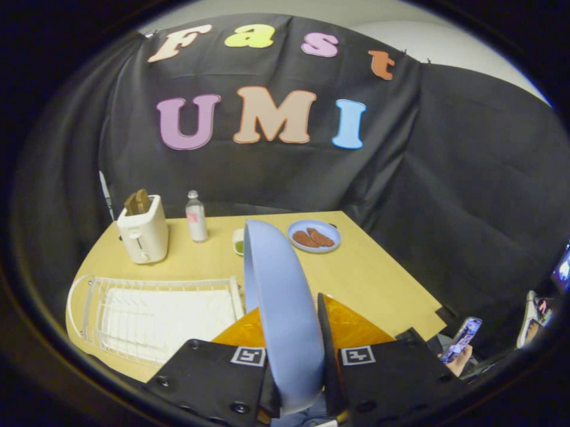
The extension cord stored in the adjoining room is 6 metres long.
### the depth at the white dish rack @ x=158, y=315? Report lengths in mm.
The white dish rack @ x=158, y=315 appears at a camera distance of 334 millimeters.

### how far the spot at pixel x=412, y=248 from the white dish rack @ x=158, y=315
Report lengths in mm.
The estimated distance from the white dish rack @ x=158, y=315 to the spot at pixel x=412, y=248 is 1263 millimeters.

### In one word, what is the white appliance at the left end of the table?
Toaster

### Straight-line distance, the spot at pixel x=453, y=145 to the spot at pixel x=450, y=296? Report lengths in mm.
The distance of the spot at pixel x=453, y=145 from the spot at pixel x=450, y=296 is about 946 millimeters.

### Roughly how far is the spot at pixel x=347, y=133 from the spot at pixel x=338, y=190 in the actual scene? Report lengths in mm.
In the real scene, the spot at pixel x=347, y=133 and the spot at pixel x=338, y=190 are separated by 374 millimeters, point to point.

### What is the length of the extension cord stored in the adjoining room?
The extension cord is 6 metres long.

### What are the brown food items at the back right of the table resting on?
A blue plate

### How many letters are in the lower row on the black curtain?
Three letters

